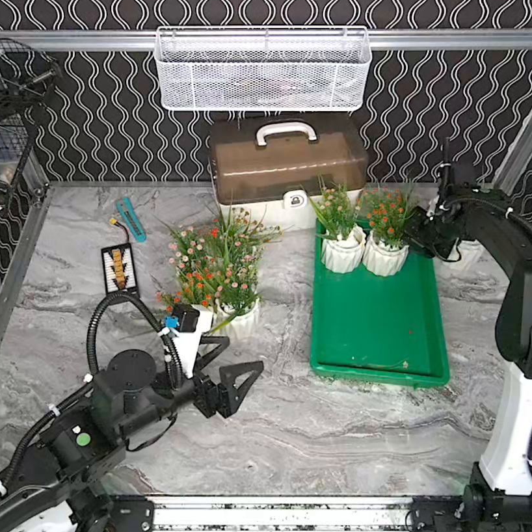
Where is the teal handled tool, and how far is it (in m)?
(138, 229), 1.128 m
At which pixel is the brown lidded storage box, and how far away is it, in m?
(272, 166), 0.968 m
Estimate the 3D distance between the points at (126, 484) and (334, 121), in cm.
80.8
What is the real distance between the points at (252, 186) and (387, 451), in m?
0.583
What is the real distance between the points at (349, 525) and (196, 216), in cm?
70.4
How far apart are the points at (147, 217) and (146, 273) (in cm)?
16.8
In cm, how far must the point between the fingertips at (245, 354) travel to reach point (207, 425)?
22.1
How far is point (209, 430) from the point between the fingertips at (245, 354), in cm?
22.2
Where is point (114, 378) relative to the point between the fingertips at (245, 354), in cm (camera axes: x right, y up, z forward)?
-15.0, 1.3, -16.7
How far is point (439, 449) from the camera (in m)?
0.836
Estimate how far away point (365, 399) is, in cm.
88.9
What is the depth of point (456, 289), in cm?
103.7
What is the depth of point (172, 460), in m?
0.828
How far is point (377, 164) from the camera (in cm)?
122.2
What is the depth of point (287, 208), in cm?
101.9
